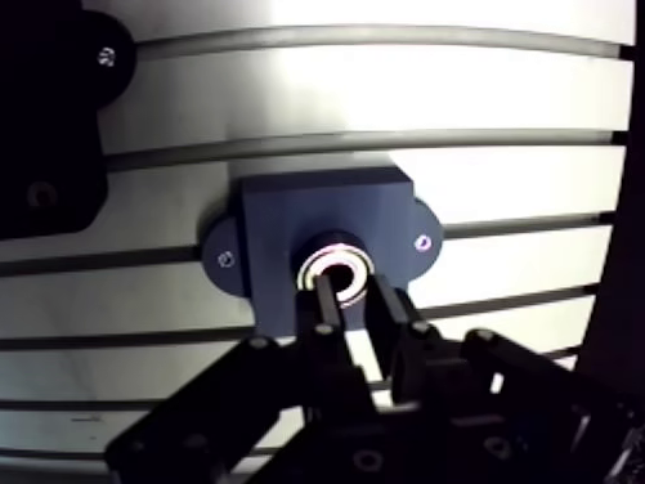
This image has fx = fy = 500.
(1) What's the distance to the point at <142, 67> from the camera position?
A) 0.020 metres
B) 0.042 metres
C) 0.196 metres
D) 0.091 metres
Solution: C
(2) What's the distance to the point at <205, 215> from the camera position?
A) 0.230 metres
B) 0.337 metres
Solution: A
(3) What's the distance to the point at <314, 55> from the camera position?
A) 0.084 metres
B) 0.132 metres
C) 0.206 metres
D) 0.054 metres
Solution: C
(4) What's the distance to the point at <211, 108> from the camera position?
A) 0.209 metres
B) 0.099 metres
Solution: A
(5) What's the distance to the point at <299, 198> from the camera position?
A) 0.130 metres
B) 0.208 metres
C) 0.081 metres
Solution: B
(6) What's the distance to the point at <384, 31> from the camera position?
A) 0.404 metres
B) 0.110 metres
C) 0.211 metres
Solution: C
